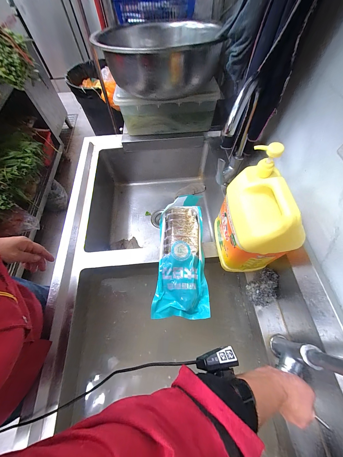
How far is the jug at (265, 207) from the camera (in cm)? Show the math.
Edges: (258, 145), (258, 270)
Actual size ≈ 31.0 cm
Size in the image = 270 - 145 = 125 px
Focal length ≈ 170 px
Distance = focal length × actual size / size in the image = 170 × 31.0 / 125 = 42.2 cm
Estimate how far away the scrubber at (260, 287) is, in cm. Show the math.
Edges: (264, 268), (264, 306)
Actual size ≈ 10.7 cm
Size in the image = 306 - 268 = 38 px
Distance = focal length × actual size / size in the image = 170 × 10.7 / 38 = 47.9 cm
